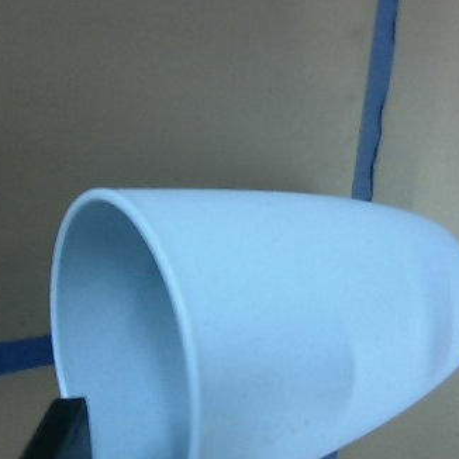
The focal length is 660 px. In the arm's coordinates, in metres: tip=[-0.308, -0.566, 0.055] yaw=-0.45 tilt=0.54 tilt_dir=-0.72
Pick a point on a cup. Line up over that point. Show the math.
Cup: at (241, 332)
Spot straight below the gripper: (285, 413)
Error right in the image ≈ -0.018 m
Error up in the image ≈ 0.031 m
Image right, in the arm's axes = (cos(yaw), sin(yaw)) = (cos(-0.45), sin(-0.45)) = (0.900, -0.435)
Image up, in the arm's axes = (-sin(yaw), cos(yaw)) = (0.435, 0.900)
Move = error right * image right + error up * image up = -0.018 * (0.900, -0.435) + 0.031 * (0.435, 0.900) = (-0.003, 0.036) m
Target = tip + move = (-0.308, -0.566) + (-0.003, 0.036) = (-0.311, -0.530) m
Distance to move = sqrt((-0.003)^2 + 0.036^2) = 0.036 m
Already lined up (within 0.02 m)? 0.036 >= 0.02, so no
